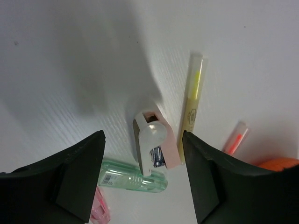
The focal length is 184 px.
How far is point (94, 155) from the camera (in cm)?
12.2
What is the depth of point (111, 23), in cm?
13.8
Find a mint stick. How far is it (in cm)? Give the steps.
Position in the image: (133, 176)
Edge pixels: (131, 189), (135, 165)
Apparent span = sqrt((135 - 131)^2 + (189 - 165)^2) = 24 px
True span: about 2.7 cm
Depth = focal length * true span / apparent span = 184 * 2.7 / 24 = 20.7 cm
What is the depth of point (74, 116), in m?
0.160
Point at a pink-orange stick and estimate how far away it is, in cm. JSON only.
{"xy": [235, 137], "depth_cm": 22.5}
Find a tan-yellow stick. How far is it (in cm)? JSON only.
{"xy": [192, 105], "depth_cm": 18.4}
